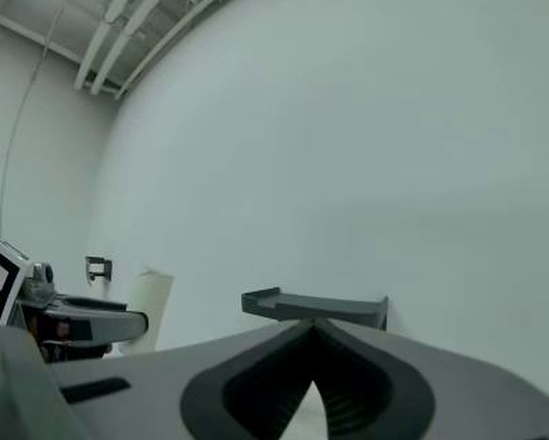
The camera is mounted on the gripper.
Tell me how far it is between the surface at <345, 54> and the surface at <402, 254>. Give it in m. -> About 0.400 m, straight-line.
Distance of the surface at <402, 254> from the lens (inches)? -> It's roughly 9.2 in from the lens.
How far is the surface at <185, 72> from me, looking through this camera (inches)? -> Maybe 32.2 in.
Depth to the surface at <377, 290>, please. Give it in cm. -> Somewhere near 24.6 cm.
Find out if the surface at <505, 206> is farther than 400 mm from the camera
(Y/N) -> N
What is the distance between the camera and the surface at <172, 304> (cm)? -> That's 51.3 cm.
